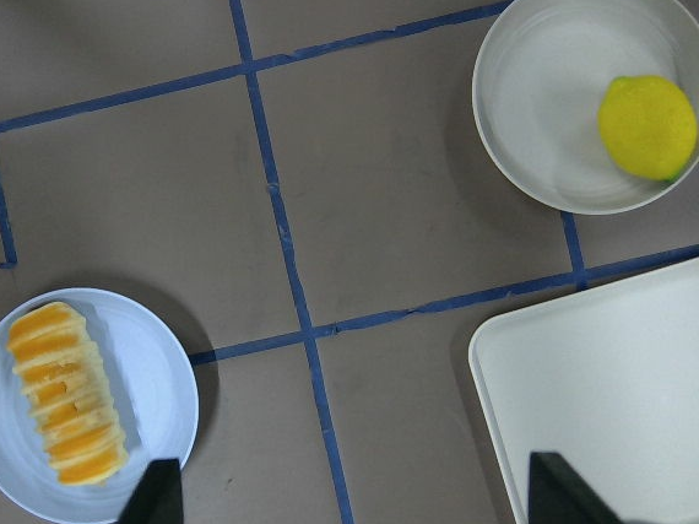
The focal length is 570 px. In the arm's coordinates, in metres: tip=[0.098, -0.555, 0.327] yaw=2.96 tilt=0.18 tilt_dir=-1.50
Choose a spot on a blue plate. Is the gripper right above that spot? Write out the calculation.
Blue plate: at (160, 385)
Spot straight below the gripper: (343, 351)
Gap right in the image ≈ -0.161 m
Gap up in the image ≈ -0.027 m
Image right, in the arm's axes = (cos(yaw), sin(yaw)) = (cos(2.96), sin(2.96)) = (-0.984, 0.181)
Image up, in the arm's axes = (-sin(yaw), cos(yaw)) = (-0.181, -0.984)
Move = gap right · image right + gap up · image up = -0.161 · (-0.984, 0.181) + (-0.027) · (-0.181, -0.984) = (0.163, -0.003) m
Target = tip + move = (0.098, -0.555) + (0.163, -0.003) = (0.261, -0.558) m
Length of the move = √(0.163² + (-0.003)²) = 0.163 m
Lined up (within 0.02 m)? 0.163 ≥ 0.02, so no
